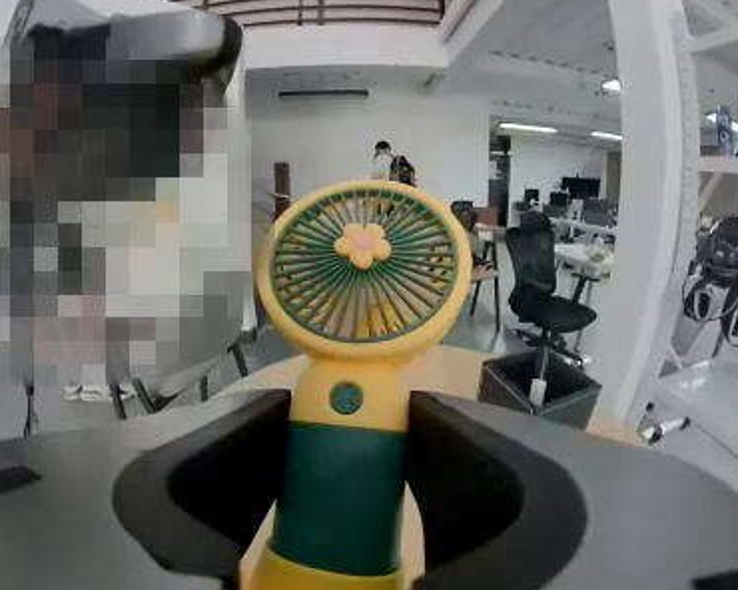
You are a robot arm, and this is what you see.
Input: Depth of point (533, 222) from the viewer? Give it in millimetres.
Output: 2258 millimetres or so.
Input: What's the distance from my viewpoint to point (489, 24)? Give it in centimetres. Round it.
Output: Its depth is about 183 centimetres.
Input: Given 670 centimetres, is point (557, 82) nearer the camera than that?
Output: yes
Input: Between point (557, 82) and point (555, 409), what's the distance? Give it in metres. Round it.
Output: Around 4.37 metres.
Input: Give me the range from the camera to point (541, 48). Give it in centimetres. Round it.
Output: That's 243 centimetres.
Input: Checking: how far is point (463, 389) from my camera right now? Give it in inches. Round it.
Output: Around 18 inches.
